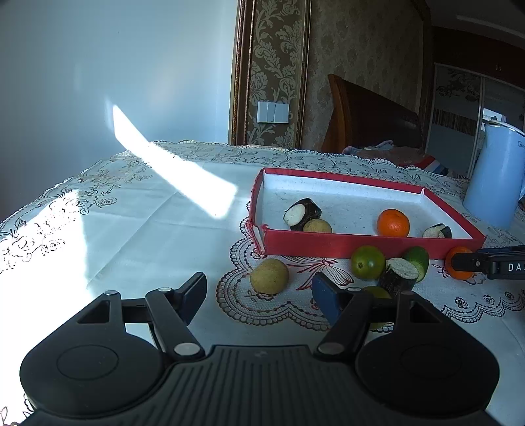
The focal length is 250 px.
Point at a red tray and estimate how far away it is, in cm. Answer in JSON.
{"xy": [371, 240], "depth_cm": 22.1}
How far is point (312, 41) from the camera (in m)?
1.00
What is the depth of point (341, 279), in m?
0.21
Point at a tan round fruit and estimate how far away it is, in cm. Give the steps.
Position in the image: (269, 276)
Edge pixels: (251, 272), (289, 280)
Size in pixels = √((289 − 251)² + (280 − 272)²) = 39 px
Real size ≈ 3.0 cm
Depth = focal length × real size ÷ size in pixels = 250 × 3.0 ÷ 39 = 19.2 cm
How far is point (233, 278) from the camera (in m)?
0.21
